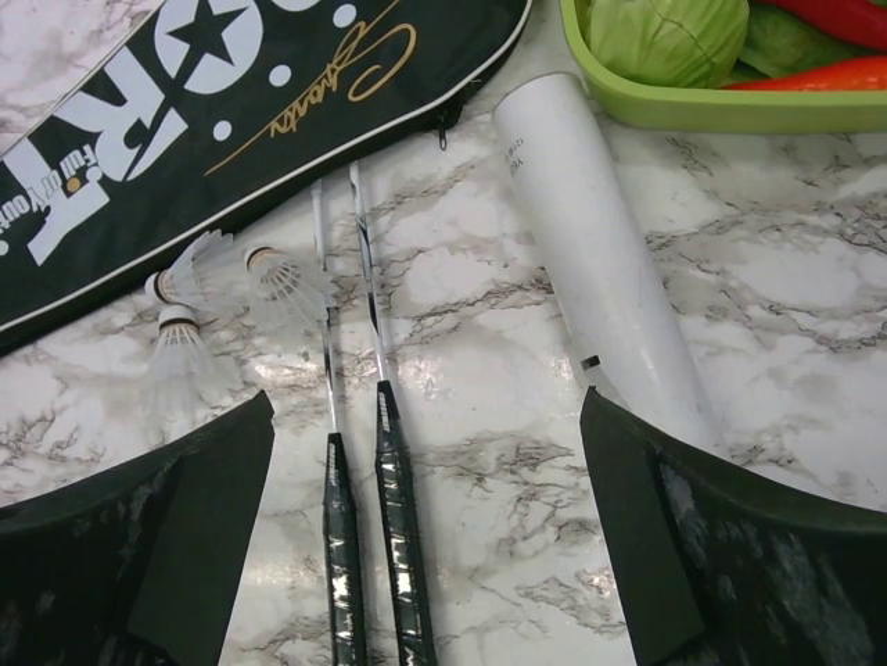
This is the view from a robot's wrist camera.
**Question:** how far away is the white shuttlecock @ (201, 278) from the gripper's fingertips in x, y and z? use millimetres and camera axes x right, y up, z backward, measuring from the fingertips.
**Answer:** [-187, 65, -278]

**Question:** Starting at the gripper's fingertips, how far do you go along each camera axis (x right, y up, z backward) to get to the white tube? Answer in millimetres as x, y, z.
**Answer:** [109, 29, -175]

